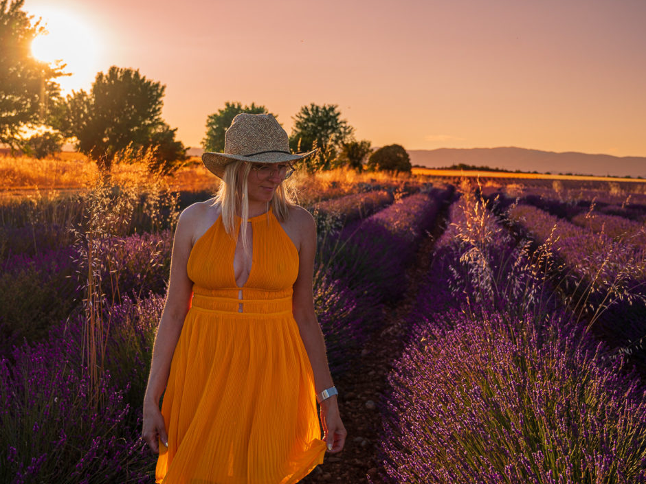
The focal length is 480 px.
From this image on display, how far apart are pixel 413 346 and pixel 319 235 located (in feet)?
14.4

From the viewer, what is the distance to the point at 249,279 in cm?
155

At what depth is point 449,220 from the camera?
14914 millimetres

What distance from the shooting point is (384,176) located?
127 feet

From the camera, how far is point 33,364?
8.90 feet

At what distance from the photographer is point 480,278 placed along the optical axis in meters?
5.11

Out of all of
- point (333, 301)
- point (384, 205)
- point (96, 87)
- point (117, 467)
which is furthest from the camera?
point (96, 87)

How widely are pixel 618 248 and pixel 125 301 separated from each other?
5391mm

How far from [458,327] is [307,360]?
2.05 metres

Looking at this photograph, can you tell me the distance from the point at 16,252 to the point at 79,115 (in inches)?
1413

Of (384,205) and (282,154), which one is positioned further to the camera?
(384,205)

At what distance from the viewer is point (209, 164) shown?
167 centimetres

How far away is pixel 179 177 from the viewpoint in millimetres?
25669

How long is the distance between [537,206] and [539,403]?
18055 millimetres

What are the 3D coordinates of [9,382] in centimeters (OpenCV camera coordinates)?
(-180, 80, 265)

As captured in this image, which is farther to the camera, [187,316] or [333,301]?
[333,301]

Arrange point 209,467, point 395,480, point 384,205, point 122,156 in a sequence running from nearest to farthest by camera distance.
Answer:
point 209,467, point 395,480, point 122,156, point 384,205

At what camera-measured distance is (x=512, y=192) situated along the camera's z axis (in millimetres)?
25116

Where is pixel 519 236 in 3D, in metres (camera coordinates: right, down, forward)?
(4.78, -0.13, 12.19)

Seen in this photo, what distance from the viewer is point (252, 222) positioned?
5.33 ft

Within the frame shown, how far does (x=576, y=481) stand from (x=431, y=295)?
11.5 ft

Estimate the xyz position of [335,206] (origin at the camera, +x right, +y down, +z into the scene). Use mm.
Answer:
(257, -785, 10903)

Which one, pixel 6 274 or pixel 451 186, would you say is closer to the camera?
pixel 6 274
